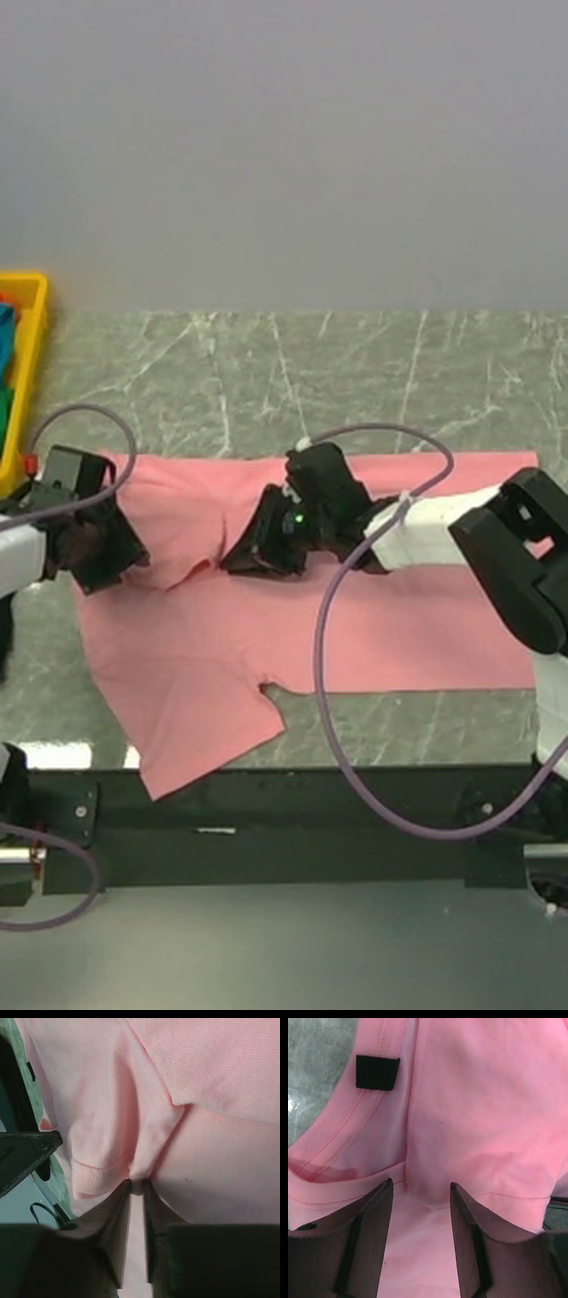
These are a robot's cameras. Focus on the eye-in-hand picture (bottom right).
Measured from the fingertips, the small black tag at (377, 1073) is 0.073 metres away.
